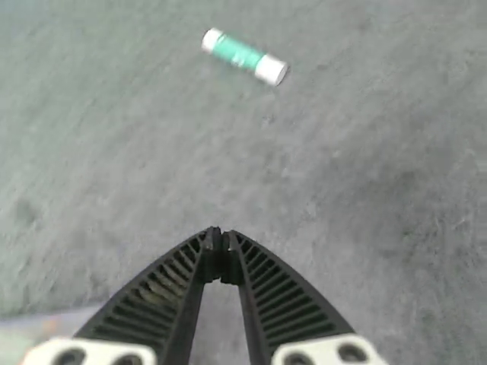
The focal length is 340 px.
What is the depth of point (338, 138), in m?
0.299
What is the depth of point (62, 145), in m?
0.341
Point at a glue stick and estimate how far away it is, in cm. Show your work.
Location: (245, 55)
Edge pixels: (204, 36), (284, 76)
Apparent span = √((284 − 204)² + (76 − 36)²) = 89 px
Actual span ≈ 8.9 cm
Distance = focal length × actual span / apparent span = 340 × 8.9 / 89 = 34.0 cm
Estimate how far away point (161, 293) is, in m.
0.096
